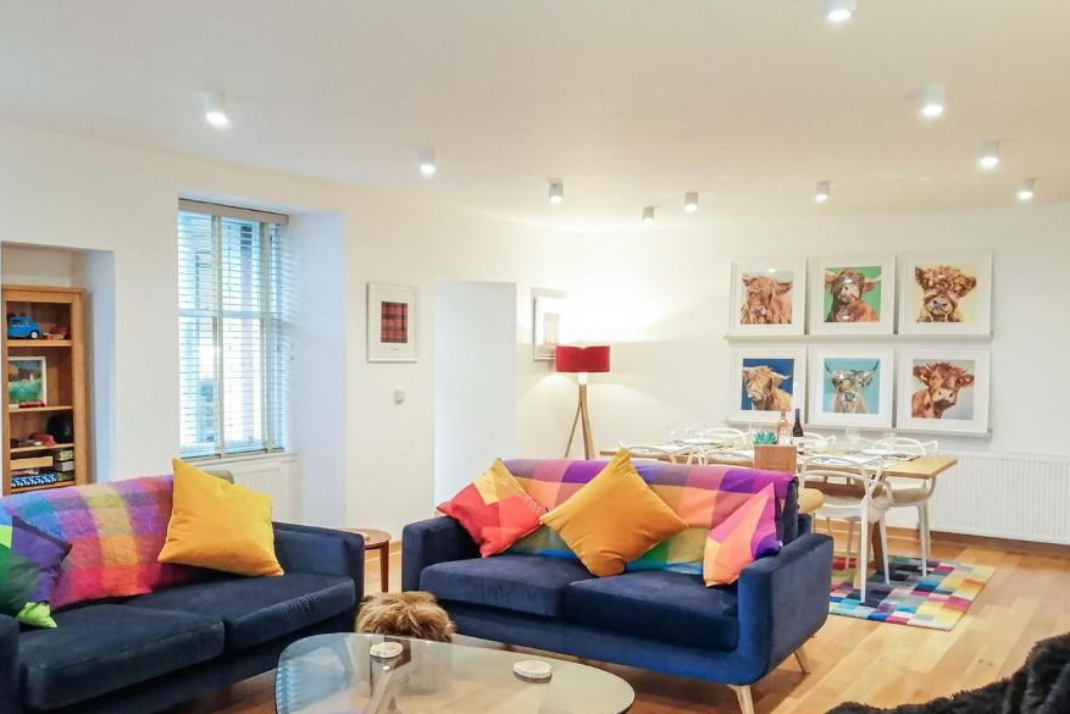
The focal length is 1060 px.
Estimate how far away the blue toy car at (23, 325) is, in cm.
535.9
